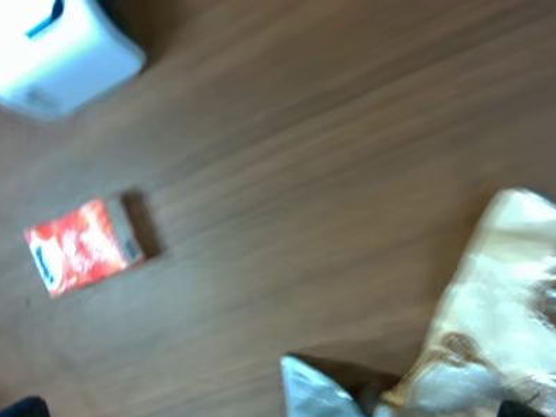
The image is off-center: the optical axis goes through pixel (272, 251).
- The camera defines the axes x right, y down, z forward. What's the position of the small red packet relative to it in mm?
= (-137, -5, 315)
- Along the camera axes (x right, y down, z forward), how far is the white scanner from the camera in each direction? Give signed values in mm.
= (-130, -115, 263)
